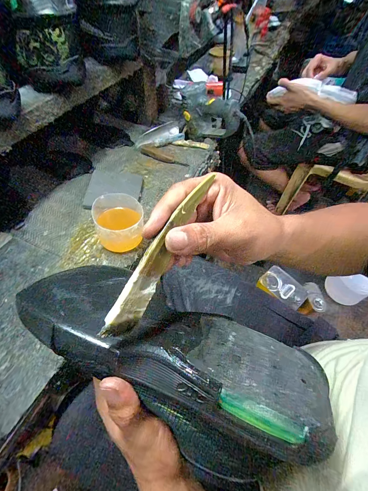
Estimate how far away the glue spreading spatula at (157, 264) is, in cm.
17.7
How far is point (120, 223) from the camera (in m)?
0.440
